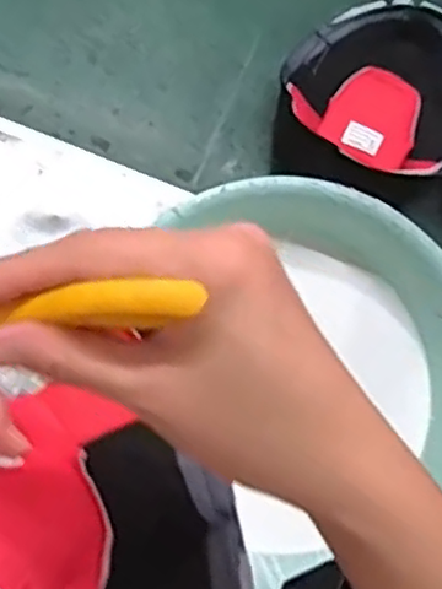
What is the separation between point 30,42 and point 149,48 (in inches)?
4.72

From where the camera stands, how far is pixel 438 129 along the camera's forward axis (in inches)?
29.51

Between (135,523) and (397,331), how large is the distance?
1.317 feet

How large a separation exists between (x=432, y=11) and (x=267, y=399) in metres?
0.66

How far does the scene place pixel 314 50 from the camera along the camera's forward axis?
29.51 inches

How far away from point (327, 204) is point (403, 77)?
221 mm

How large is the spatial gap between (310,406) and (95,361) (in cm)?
6.7

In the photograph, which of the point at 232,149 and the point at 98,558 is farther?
the point at 232,149

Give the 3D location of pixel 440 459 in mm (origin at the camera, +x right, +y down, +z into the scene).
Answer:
(166, 123, 642)

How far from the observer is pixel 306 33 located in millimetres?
775

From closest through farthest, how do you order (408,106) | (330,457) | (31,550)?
(330,457)
(31,550)
(408,106)

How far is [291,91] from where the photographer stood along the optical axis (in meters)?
0.73

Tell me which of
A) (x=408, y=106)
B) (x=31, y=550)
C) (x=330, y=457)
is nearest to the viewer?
(x=330, y=457)

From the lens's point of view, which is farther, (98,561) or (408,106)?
(408,106)

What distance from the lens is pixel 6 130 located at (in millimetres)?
704

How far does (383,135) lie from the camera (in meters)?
0.74

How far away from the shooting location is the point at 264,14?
779 mm

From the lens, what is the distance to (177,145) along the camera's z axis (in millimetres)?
752

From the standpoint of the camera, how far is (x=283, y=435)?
0.24m

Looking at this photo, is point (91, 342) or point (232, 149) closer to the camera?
point (91, 342)

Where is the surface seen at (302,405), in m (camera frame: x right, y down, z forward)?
(0.024, 0.032, 0.242)

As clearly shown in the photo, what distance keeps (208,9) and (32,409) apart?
52.3 cm

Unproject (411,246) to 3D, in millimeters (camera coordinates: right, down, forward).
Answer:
(149, -40, 629)
